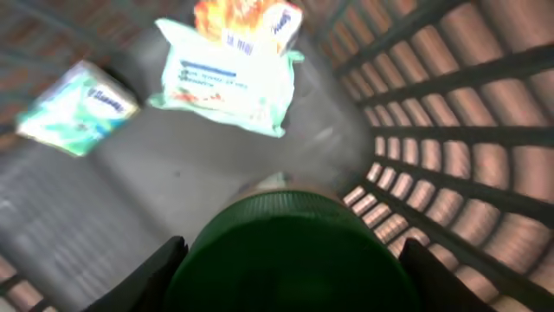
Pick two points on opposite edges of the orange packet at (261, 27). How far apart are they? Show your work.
Physical size ≈ 8.4 cm
Edges: (196, 27), (299, 27)
Size in pixels = 299 - 196 = 103 px
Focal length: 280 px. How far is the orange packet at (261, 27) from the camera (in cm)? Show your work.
Depth = focal length · physical size / size in pixels = 280 · 8.4 / 103 = 22.8 cm
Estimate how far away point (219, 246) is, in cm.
6.9
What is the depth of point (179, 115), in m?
0.267
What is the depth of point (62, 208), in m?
0.277
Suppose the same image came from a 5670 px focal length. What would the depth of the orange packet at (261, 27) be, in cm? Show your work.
Depth = focal length · physical size / size in pixels = 5670 · 8.4 / 103 = 462.4 cm
